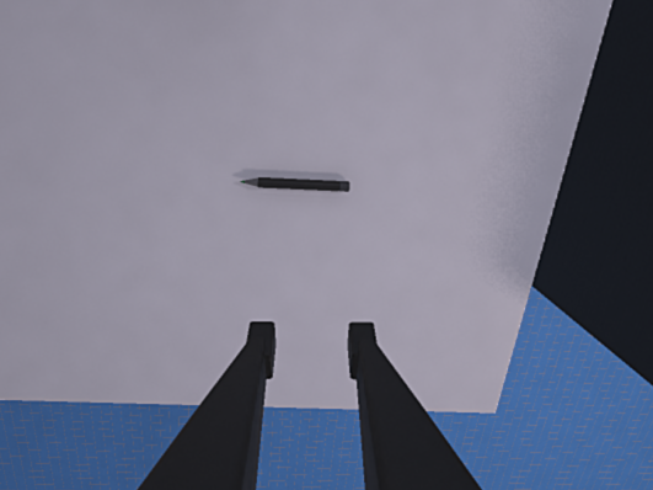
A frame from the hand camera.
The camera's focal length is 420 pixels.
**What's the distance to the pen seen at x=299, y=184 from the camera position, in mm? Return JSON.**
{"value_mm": 367}

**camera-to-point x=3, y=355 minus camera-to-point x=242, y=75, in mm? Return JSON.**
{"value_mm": 72}

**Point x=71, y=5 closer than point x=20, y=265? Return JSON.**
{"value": true}

